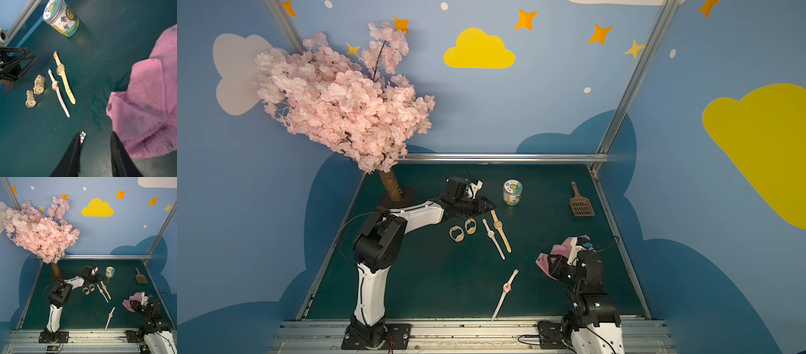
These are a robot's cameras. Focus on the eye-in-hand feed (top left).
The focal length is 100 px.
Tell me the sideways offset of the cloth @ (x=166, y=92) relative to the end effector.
Approximately 10.9 cm to the right.
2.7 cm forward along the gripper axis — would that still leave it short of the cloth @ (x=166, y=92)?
Yes.
